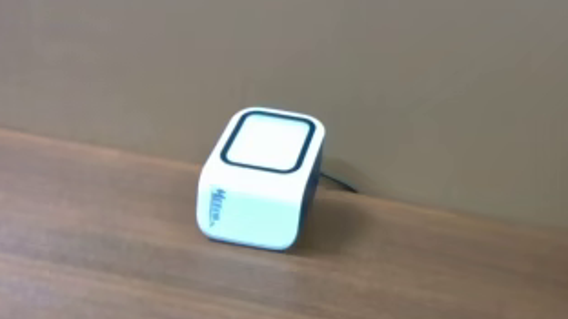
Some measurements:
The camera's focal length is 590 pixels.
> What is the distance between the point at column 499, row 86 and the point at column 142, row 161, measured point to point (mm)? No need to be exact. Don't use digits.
Three hundred ninety-three millimetres
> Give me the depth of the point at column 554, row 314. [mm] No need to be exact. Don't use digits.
Four hundred forty-one millimetres
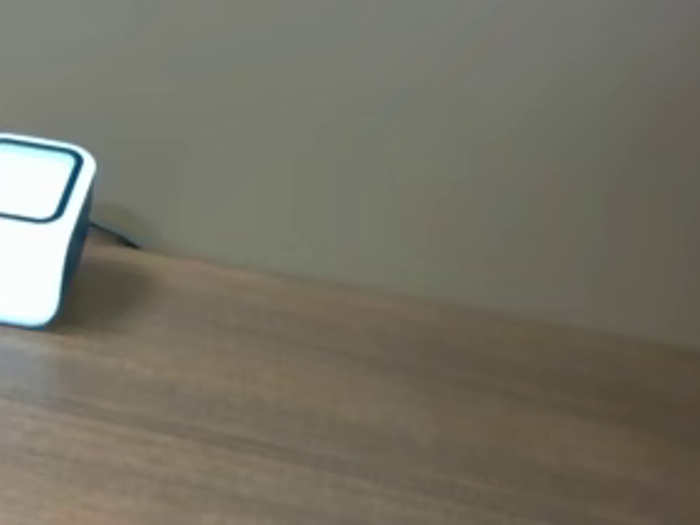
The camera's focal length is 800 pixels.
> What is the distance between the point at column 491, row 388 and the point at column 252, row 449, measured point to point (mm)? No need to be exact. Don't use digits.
One hundred ninety-four millimetres
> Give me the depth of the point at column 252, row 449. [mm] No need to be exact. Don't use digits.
Four hundred twenty-six millimetres
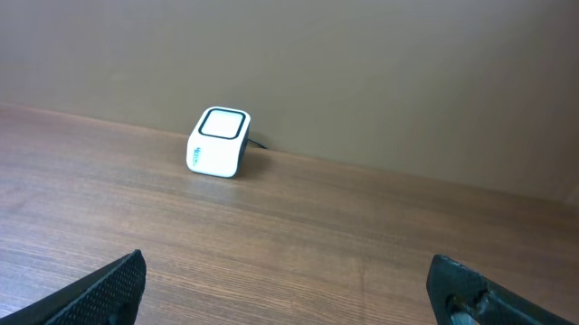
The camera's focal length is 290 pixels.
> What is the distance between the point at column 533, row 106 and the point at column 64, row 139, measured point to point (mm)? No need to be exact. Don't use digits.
Eight hundred ninety-one millimetres
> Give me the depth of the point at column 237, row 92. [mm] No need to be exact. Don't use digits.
Six hundred eight millimetres
